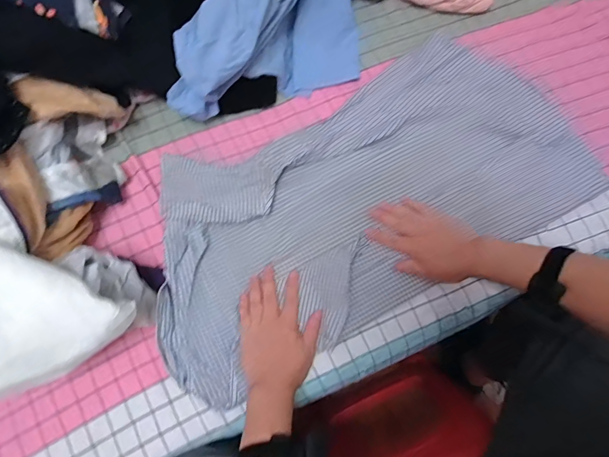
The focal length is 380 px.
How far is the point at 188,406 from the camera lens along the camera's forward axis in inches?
21.66

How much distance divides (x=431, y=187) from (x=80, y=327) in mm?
536

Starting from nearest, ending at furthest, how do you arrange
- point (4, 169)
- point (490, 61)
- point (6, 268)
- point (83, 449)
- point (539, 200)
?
point (6, 268)
point (4, 169)
point (83, 449)
point (539, 200)
point (490, 61)

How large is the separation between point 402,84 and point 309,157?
21.6 cm

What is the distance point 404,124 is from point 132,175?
18.33 inches

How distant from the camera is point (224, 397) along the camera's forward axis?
1.776 feet

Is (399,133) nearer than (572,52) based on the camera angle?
Yes

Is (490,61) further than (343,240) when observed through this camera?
Yes

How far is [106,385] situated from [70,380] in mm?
52

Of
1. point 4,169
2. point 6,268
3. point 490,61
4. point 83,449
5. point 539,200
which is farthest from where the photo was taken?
point 490,61

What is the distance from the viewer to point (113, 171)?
1.944 ft

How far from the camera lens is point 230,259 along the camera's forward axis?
1.926 feet

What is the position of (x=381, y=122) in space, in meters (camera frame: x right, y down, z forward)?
(0.130, -0.181, 0.638)

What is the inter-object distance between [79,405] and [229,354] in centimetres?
22.4

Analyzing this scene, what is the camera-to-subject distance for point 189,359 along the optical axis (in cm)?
53.1

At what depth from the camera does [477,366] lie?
2.789 feet

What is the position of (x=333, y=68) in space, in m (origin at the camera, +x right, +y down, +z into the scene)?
(0.053, -0.289, 0.670)

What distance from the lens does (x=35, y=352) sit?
412 mm

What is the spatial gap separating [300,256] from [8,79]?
0.47 metres

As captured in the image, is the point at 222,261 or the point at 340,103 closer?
the point at 222,261

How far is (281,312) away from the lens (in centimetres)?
57.2

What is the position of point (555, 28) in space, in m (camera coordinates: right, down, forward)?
(0.473, -0.377, 0.707)

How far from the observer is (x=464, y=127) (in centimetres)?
63.5
